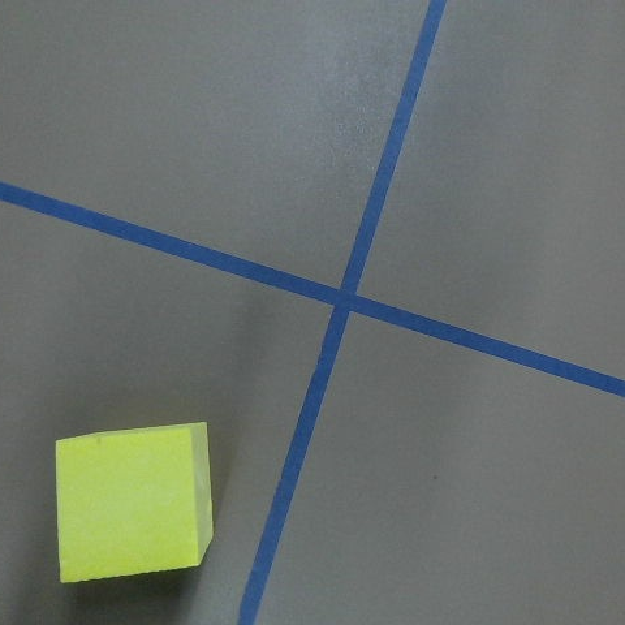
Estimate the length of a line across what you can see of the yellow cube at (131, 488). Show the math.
Real size ≈ 6.2 cm
Endpoints: (127, 430), (139, 571)
Size in the image = √((139 - 127)² + (571 - 430)²) = 142 px
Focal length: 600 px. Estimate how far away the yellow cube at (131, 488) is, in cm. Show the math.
Depth = focal length × real size / size in the image = 600 × 6.2 / 142 = 26.2 cm
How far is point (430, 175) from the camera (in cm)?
37.2
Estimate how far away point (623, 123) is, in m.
0.394
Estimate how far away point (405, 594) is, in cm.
33.9
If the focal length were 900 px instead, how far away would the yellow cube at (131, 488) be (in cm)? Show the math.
Depth = focal length × real size / size in the image = 900 × 6.2 / 142 = 39.3 cm
